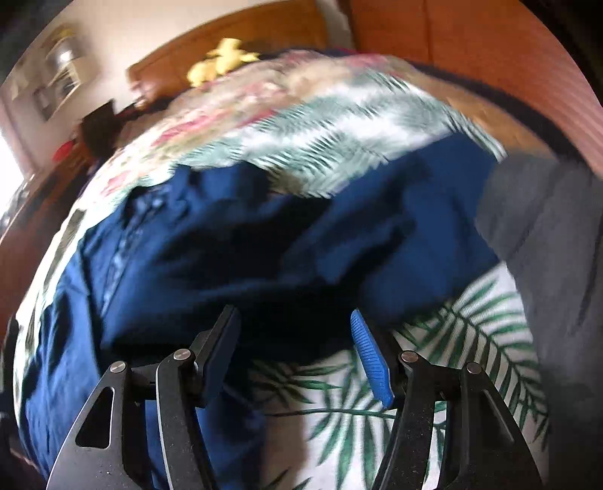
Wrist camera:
Q: Tell me the distance from the viewpoint to the spot at pixel x=337, y=342.
A: 14.0 cm
Q: How far into the scene is the spot at pixel x=244, y=164, counting from the camera?
A: 26.6 cm
Q: The spot at pixel x=424, y=213 closer than the spot at pixel x=100, y=271? Return a boolean.
A: True
Q: What's the camera-distance offset of the spot at pixel x=253, y=171 beyond the spot at pixel x=400, y=259?
A: 10.5 cm
Q: Let me know the depth of the spot at pixel x=418, y=193.
A: 15.3 cm
Q: Work out how far the spot at pixel x=100, y=271 is from the spot at pixel x=424, y=213.
A: 42.3 cm
